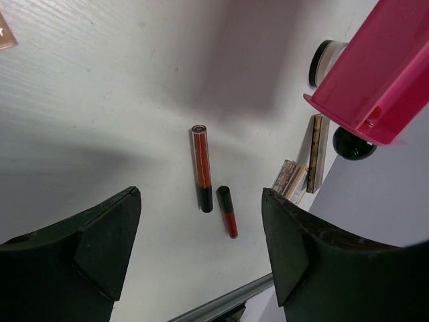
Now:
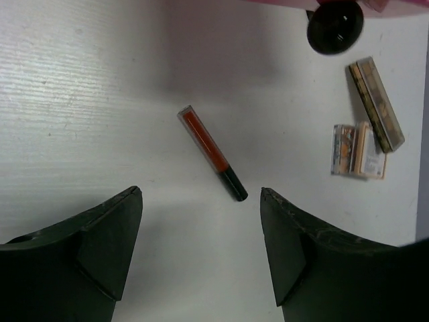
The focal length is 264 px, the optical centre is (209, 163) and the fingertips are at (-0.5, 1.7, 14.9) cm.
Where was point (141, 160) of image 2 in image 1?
[146, 165]
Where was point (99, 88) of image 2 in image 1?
[137, 90]
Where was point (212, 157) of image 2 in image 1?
[201, 174]
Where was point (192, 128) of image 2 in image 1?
[198, 147]
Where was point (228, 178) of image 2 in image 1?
[205, 193]
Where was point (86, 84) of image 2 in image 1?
[127, 83]
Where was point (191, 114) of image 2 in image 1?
[203, 135]
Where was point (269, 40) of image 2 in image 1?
[279, 80]
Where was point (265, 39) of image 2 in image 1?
[277, 79]
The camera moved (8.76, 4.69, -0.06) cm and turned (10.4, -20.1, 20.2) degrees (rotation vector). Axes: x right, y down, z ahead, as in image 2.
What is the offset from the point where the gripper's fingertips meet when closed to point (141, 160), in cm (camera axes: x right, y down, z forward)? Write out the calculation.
Match in image 1: (146, 165)
Lens distortion: small
Without the rotation = (146, 165) rotated by (-10.4, 20.1, -20.2) degrees = (251, 218)
Disparity in x = 251 − 141 = 110 px
Pixels from centre = 251 − 209 = 42 px
Depth = (focal length × move right − pixels from centre × move ahead) ÷ disparity = (264 × 8.76 − 42 × (-0.06)) ÷ 110 = (2312.64 − (-2.52)) ÷ 110 = 2315.16 ÷ 110 = 21.0 cm
Right of the camera = (x − centre x) × depth ÷ focal length = (141 − 209) × 21.0 ÷ 264 = -5.4 cm
Down from the camera = (y − centre y) × depth ÷ focal length = (160 − 163) × 21.0 ÷ 264 = -0.2 cm
Offset = (right, down, depth) − fingertips = (-5.4, -0.2, 21.0) − (-0.5, 1.7, 14.9) = (-4.9, -1.9, 6.1) cm
Would closing now pinch that exact spot? no
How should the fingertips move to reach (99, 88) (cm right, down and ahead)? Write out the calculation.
Match in image 1: (137, 90)
Lens distortion: small
Without the rotation = (137, 90) rotated by (-10.4, 20.1, -20.2) degrees = (219, 153)
Disparity in x = 219 − 99 = 120 px
Pixels from centre = 219 − 209 = 10 px
Depth = (focal length × move right − pixels from centre × move ahead) ÷ disparity = (264 × 8.76 − 10 × (-0.06)) ÷ 120 = (2312.64 − (-0.6)) ÷ 120 = 2313.24 ÷ 120 = 19.3 cm
Right of the camera = (x − centre x) × depth ÷ focal length = (99 − 209) × 19.3 ÷ 264 = -8.0 cm
Down from the camera = (y − centre y) × depth ÷ focal length = (88 − 163) × 19.3 ÷ 264 = -5.5 cm
Offset = (right, down, depth) − fingertips = (-8.0, -5.5, 19.3) − (-0.5, 1.7, 14.9) = (-7.5, -7.2, 4.4) cm
Would closing now pinch that exact spot? no
